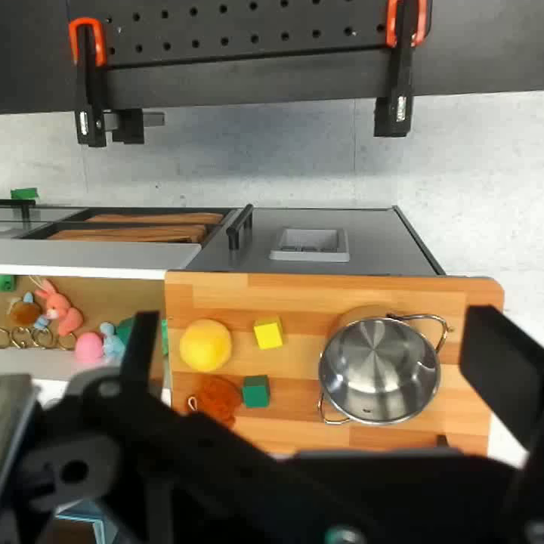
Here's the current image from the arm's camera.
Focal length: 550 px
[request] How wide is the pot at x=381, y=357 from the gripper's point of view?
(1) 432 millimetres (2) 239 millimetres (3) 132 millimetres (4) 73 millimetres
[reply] 3
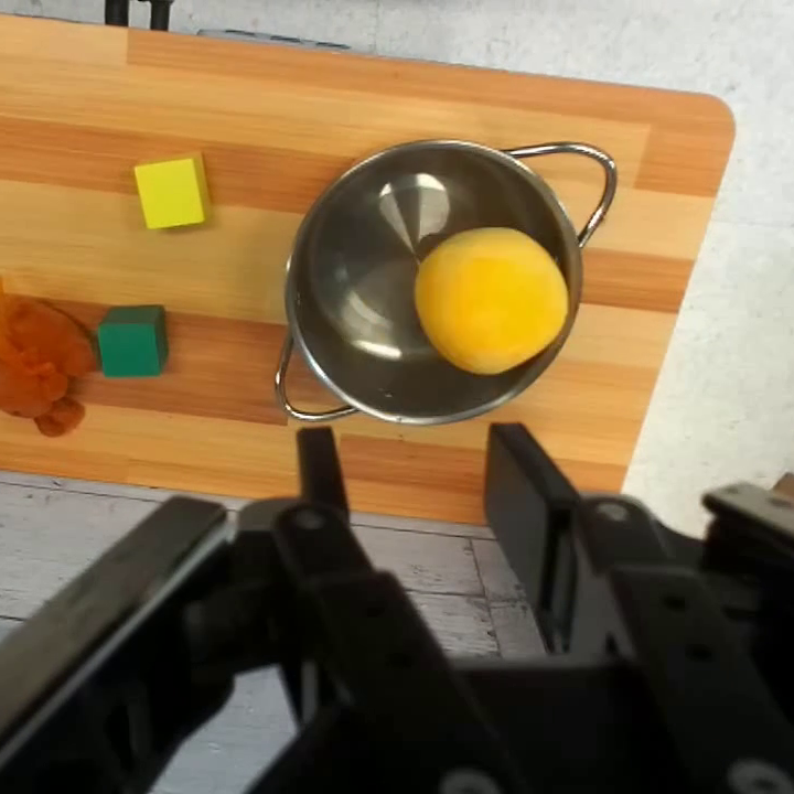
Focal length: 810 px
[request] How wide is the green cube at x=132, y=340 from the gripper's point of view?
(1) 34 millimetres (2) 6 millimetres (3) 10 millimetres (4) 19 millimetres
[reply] 1
